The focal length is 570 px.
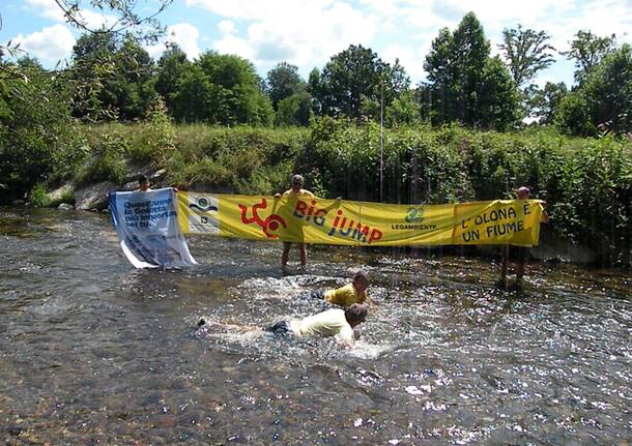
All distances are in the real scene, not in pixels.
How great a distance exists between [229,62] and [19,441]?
254ft

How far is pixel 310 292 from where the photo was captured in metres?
10.6

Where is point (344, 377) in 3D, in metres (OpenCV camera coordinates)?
(0.35, 1.88, 6.87)

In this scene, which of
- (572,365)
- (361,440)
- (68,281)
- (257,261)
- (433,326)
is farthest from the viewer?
(257,261)

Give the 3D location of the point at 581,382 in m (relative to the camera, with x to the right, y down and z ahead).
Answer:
(3.29, 1.98, 7.01)

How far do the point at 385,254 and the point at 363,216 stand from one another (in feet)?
9.33

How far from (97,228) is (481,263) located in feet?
39.3

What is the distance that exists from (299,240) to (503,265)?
4486mm

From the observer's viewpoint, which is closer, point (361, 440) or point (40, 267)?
point (361, 440)

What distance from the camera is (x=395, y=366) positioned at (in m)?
7.26

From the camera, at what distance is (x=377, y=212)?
12883 millimetres

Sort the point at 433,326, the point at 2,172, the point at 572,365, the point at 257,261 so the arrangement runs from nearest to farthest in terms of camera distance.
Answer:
1. the point at 572,365
2. the point at 433,326
3. the point at 257,261
4. the point at 2,172

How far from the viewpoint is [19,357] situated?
23.3ft

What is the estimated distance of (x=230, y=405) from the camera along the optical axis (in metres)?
6.08

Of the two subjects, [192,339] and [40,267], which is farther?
[40,267]

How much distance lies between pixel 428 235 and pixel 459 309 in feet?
10.4

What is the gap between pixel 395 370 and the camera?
7.13 meters

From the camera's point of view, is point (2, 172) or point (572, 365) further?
point (2, 172)

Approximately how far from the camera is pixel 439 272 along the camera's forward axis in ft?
43.2

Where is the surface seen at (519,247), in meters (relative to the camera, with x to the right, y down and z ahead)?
(4.48, 0.55, 12.45)

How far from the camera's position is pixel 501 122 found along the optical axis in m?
42.6

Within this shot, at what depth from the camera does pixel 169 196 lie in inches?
491

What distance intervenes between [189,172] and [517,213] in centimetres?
1401
